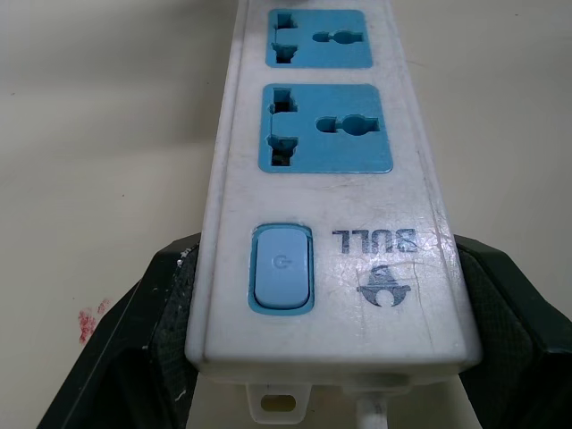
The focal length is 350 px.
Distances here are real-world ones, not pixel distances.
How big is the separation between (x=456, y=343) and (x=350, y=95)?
0.068 meters

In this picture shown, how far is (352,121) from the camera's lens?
95 mm

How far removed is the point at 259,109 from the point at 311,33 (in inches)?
1.48

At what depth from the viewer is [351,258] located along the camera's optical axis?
7.3 cm

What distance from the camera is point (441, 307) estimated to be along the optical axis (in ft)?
0.224

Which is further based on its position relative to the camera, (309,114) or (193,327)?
(309,114)

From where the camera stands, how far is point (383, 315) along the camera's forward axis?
0.067 m

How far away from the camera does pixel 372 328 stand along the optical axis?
6.6 centimetres

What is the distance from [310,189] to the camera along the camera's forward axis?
8.2 centimetres

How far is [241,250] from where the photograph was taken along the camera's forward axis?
0.074m

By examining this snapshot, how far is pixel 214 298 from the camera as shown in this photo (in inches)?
2.74

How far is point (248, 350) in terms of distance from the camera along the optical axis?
0.212 ft

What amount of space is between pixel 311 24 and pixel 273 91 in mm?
34

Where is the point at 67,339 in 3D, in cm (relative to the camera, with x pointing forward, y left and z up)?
(9.5, 6.0, -3.4)

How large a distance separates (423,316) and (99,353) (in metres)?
0.058

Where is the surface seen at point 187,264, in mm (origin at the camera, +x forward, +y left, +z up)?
(73, 21, -10)

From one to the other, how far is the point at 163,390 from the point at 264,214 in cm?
3.9

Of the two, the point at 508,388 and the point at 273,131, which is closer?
the point at 508,388

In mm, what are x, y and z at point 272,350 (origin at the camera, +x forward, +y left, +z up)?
(64, 3, -25)

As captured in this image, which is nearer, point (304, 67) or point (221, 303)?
point (221, 303)
